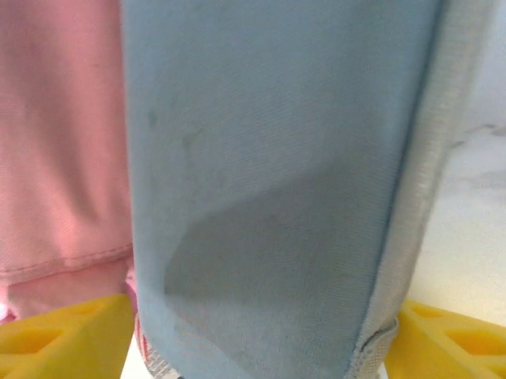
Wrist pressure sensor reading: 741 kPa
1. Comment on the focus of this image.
The image is somewhat soft and slightly blurry.
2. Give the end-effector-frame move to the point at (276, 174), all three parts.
Relative to the gripper's fingertips, the point at (276, 174) is positioned 0.4cm right, 4.8cm up and 0.9cm back.
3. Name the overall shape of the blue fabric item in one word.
Rectangular
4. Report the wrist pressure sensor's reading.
The wrist pressure sensor reads 741 kPa.
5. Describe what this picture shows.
A close-up of a grayish-blue fabric item with a pale edge, next to pink fabric on a white marbled surface, with yellow gripper fingers at the bottom corners.
